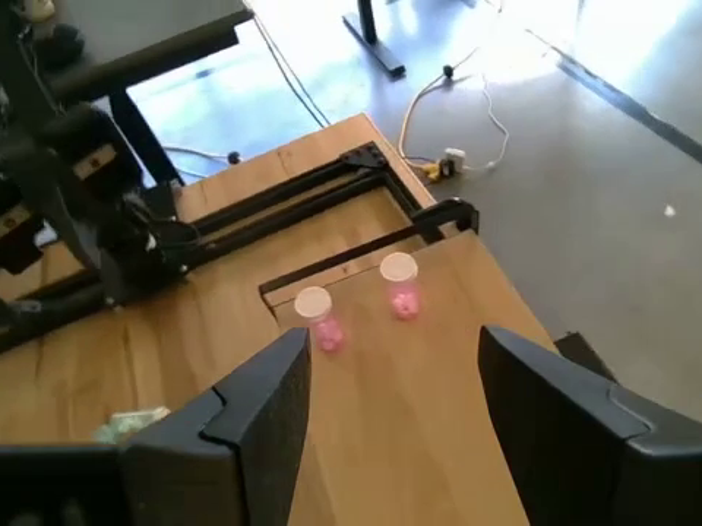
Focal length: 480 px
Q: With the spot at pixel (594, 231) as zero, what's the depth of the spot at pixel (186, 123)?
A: 0.87 meters
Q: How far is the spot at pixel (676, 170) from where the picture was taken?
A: 1.71 meters
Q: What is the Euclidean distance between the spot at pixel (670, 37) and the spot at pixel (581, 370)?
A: 2.77 meters
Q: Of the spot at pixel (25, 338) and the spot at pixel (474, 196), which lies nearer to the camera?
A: the spot at pixel (25, 338)
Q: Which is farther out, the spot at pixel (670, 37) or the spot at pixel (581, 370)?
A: the spot at pixel (670, 37)
